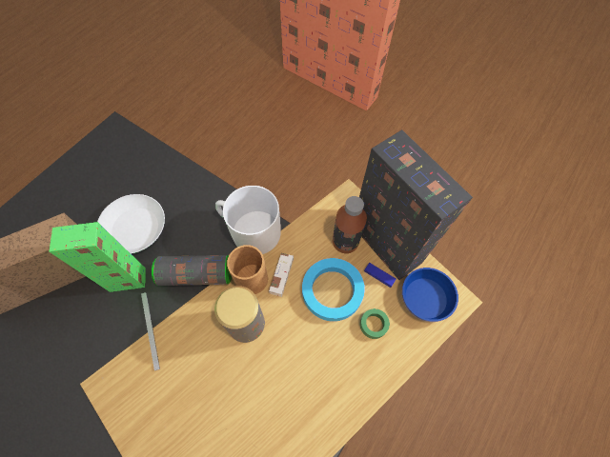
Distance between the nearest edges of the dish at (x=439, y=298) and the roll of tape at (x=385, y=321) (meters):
0.037
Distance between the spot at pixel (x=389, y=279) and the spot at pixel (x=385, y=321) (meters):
0.081
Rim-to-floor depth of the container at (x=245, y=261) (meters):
0.087
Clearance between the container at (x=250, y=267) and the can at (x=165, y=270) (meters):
0.006
